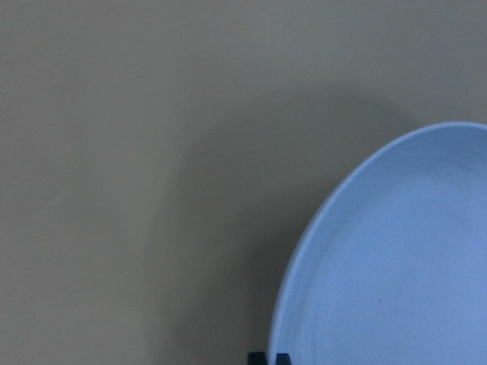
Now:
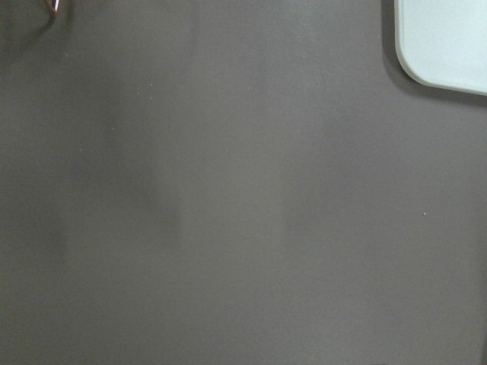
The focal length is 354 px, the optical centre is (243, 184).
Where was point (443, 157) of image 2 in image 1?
out of view
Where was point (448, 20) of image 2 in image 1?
out of view
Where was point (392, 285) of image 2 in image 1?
out of view
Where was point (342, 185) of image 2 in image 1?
out of view
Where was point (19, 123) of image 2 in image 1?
out of view
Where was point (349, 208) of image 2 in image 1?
out of view
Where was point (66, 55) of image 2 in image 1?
out of view
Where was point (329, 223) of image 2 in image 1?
out of view
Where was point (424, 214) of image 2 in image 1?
out of view
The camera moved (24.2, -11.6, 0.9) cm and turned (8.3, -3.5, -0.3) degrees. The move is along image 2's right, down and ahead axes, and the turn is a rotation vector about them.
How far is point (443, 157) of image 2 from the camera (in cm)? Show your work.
Same point in image 1: out of view, so can't triangulate
Depth ≈ 31.9 cm
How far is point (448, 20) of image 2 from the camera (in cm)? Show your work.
Same point in image 1: out of view, so can't triangulate
Depth ≈ 33.3 cm
